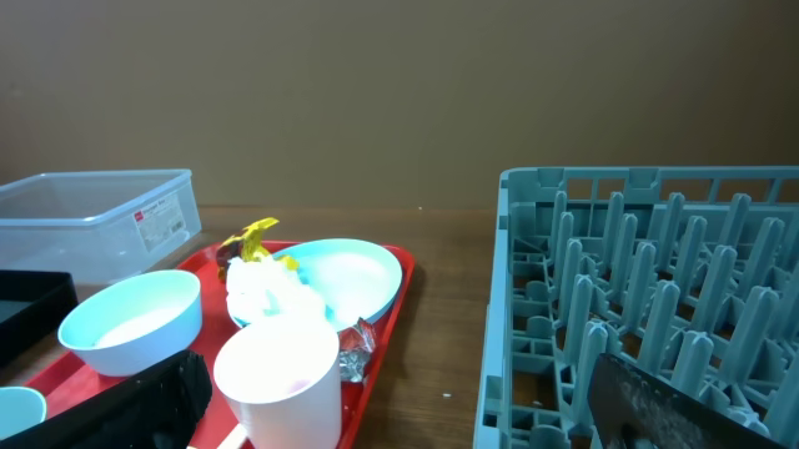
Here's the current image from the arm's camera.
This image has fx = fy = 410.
(1) Operator check: the bowl seen at x=137, y=322 left or right of TCP?
Solution: Left.
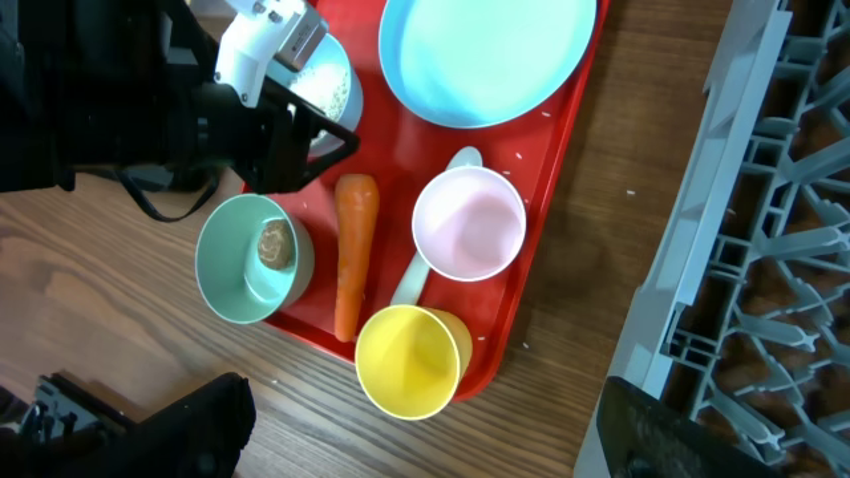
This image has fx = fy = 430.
(2) Operator check: the carrot seen at x=359, y=198 left or right of TCP?
Solution: Left.
